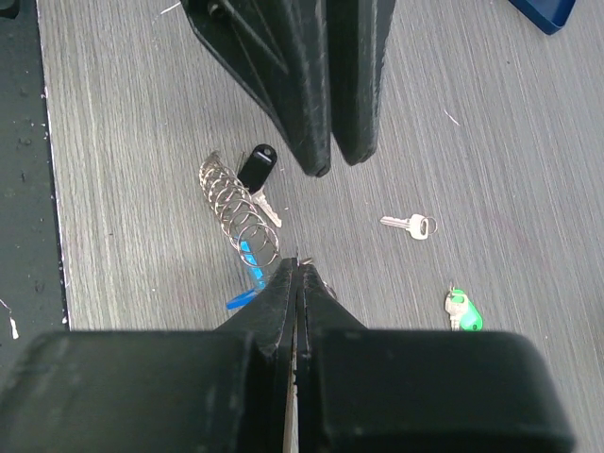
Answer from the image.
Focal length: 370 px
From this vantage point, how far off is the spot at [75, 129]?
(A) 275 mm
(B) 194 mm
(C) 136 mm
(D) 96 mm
(A)
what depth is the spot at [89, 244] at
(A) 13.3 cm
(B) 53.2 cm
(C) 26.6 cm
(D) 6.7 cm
(C)
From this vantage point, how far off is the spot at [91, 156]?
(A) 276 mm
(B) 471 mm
(A)
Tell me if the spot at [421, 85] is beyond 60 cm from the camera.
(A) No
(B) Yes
(A)
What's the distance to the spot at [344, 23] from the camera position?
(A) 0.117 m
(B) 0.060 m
(A)
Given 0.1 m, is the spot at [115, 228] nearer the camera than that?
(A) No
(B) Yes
(A)
